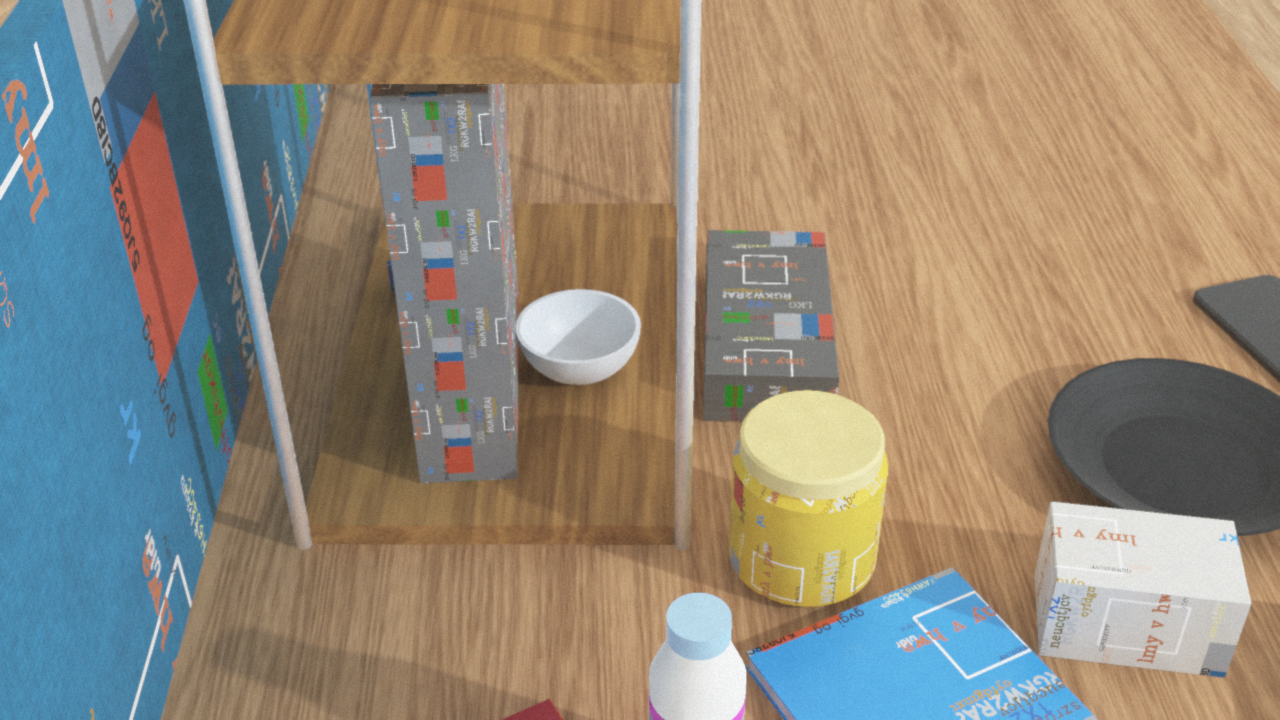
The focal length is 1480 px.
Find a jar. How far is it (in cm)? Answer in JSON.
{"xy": [807, 498], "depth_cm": 80.6}
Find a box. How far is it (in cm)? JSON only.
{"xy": [453, 272], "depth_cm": 82.8}
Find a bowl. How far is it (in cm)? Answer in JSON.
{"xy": [578, 335], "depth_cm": 103.2}
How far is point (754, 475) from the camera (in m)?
0.82
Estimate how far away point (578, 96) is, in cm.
136.3
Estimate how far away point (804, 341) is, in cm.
99.5
